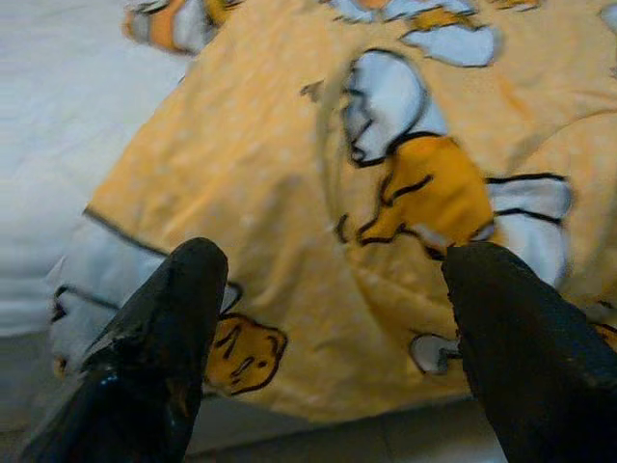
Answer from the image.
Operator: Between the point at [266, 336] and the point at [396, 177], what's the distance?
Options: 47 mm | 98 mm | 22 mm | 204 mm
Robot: 204 mm
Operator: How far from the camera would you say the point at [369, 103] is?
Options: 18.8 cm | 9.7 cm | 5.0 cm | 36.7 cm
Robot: 36.7 cm
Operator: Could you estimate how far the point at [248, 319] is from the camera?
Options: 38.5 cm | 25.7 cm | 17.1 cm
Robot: 38.5 cm
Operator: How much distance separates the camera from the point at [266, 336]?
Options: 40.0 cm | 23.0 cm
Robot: 40.0 cm
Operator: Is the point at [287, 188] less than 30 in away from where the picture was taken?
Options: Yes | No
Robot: Yes
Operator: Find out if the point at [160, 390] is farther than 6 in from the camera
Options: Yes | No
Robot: No
